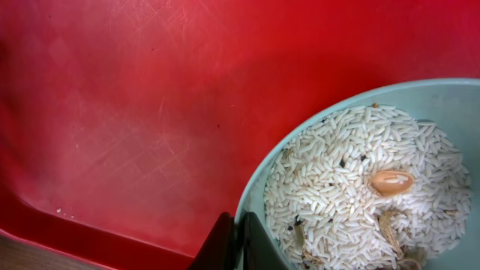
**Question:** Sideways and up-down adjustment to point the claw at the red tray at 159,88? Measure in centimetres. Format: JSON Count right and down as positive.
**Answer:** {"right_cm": -4.0, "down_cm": -4.0}

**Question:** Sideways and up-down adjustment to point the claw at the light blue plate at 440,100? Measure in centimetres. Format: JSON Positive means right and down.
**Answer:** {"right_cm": 7.7, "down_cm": -4.4}

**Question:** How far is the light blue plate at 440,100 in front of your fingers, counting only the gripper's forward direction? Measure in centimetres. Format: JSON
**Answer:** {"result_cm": 1.8}

